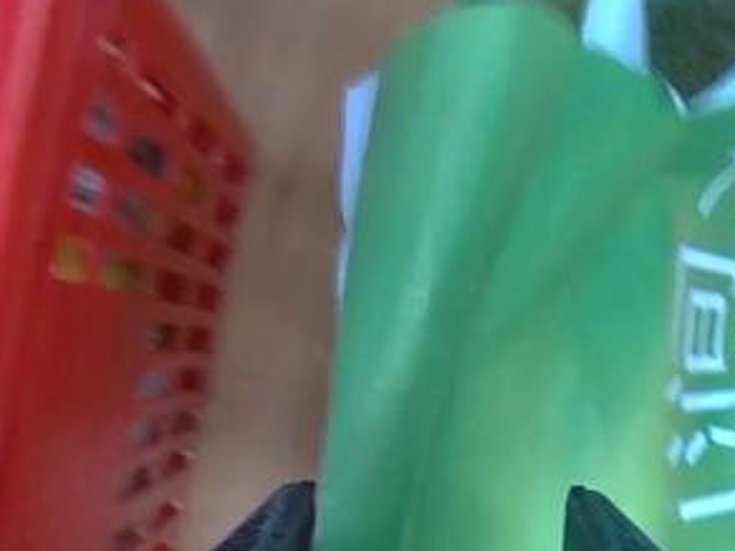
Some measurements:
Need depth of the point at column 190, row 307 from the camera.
Roughly 0.354 metres
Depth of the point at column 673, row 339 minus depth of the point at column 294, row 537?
Roughly 0.079 metres
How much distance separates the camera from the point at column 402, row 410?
Roughly 0.119 metres
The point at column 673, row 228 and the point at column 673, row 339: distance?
Roughly 0.021 metres
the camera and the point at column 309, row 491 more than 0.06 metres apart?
Yes
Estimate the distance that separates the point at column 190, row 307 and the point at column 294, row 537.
Roughly 0.237 metres
